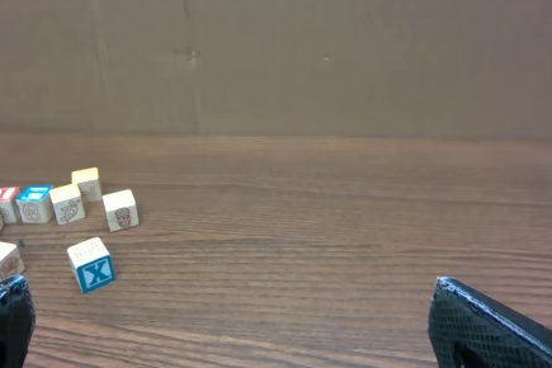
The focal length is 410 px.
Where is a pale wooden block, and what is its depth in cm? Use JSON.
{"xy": [67, 202], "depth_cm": 44.3}
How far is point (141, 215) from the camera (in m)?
0.461
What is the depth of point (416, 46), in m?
0.549
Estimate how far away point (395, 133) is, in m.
0.604
